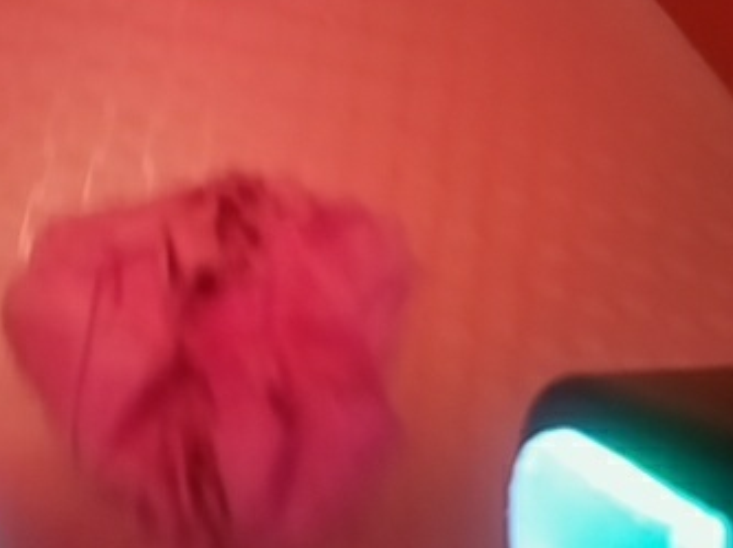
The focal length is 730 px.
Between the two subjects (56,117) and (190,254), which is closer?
(190,254)

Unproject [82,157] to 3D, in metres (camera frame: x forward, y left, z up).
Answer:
(0.115, 0.047, 0.019)

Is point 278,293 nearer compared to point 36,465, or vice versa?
point 278,293

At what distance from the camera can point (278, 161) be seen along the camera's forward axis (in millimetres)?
123

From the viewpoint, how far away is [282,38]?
0.417ft

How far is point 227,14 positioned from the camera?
4.94 inches

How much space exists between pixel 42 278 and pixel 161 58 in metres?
0.059

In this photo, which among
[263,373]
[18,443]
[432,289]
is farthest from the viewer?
[432,289]

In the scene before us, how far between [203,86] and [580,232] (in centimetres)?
7.1

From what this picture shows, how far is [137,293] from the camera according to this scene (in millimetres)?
78

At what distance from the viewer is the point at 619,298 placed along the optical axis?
0.134m

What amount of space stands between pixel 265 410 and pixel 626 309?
8.2cm

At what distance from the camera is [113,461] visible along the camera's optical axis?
81mm

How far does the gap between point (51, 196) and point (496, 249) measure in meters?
0.076

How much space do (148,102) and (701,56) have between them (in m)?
0.107

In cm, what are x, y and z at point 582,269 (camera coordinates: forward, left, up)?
(13.3, -3.8, 0.1)

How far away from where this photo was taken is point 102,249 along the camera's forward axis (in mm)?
78

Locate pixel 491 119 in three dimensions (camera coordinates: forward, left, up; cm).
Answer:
(13.4, -2.3, 2.8)

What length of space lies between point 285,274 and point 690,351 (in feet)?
0.288

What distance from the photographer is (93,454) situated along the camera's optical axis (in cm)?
8.0

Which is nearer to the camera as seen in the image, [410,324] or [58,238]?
[58,238]

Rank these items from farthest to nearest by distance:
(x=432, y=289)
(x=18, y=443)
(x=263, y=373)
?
(x=432, y=289), (x=18, y=443), (x=263, y=373)

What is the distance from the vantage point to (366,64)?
0.130 m
